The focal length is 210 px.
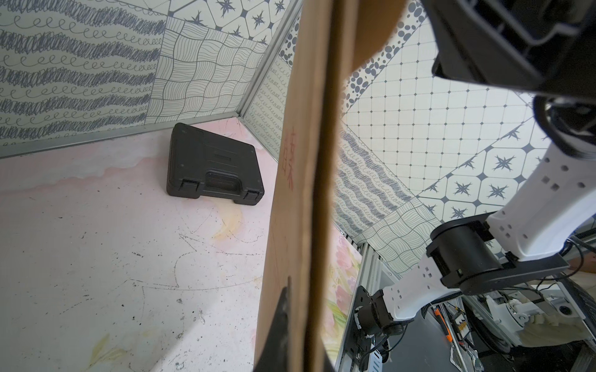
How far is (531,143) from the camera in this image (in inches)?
21.15

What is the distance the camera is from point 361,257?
2.549ft

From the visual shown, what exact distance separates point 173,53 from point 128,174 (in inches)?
11.10

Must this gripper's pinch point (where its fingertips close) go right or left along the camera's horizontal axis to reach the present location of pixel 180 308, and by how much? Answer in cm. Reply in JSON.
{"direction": "left", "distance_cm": 20.2}

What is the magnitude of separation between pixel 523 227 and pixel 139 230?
23.57 inches

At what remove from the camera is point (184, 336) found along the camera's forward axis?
13.86 inches

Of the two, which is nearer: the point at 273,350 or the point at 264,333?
the point at 273,350

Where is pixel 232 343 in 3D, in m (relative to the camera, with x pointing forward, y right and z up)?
(0.386, -0.113, -0.281)

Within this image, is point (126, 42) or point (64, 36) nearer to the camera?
point (64, 36)

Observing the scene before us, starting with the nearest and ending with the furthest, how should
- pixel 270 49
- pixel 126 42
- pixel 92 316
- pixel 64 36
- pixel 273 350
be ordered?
1. pixel 273 350
2. pixel 92 316
3. pixel 64 36
4. pixel 126 42
5. pixel 270 49

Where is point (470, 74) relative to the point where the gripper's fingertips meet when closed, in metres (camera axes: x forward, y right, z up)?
(0.009, 0.088, 0.100)

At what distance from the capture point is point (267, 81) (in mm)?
818

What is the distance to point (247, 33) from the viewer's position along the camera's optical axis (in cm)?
62.2

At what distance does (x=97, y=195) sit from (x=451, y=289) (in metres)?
0.632

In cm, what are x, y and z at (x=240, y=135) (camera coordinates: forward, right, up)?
(77.5, -19.8, 16.0)

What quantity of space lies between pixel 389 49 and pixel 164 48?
1.933 feet

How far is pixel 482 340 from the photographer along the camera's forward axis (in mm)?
1267

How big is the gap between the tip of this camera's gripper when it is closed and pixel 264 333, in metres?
0.035

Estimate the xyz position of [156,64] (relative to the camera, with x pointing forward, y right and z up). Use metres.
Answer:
(0.474, -0.311, 0.249)

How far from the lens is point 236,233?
0.526 m

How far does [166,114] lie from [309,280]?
686mm

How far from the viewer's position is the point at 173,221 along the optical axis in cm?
45.2

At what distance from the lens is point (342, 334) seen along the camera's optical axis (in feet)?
1.747

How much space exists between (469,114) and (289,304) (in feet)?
2.379

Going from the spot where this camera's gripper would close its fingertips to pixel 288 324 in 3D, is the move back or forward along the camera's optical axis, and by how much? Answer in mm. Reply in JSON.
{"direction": "back", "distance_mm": 25}

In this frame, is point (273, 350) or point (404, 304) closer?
point (273, 350)

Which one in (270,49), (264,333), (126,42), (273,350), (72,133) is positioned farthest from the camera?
(270,49)
